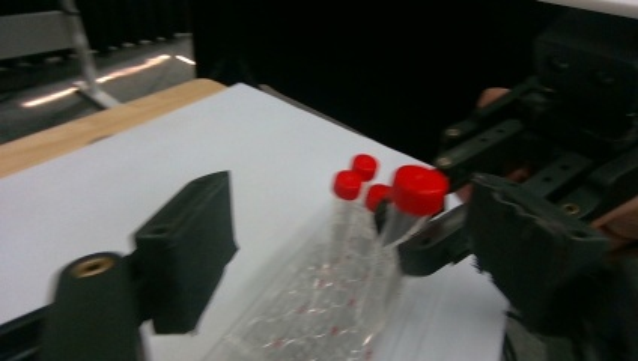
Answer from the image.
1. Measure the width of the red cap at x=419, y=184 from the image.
0.023 metres
